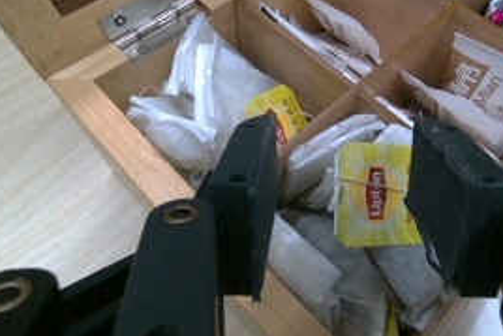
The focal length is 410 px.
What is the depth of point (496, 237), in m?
0.073
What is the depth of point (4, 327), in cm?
4.8
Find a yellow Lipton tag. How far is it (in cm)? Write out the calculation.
Location: (374, 220)
Edges: (374, 146), (378, 245)
Size in the image = √((378 - 374)² + (245 - 146)²) = 99 px
Physical size ≈ 2.8 cm
Distance from the camera = focal length · physical size / size in the image = 410 · 2.8 / 99 = 11.6 cm
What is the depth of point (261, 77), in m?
0.175
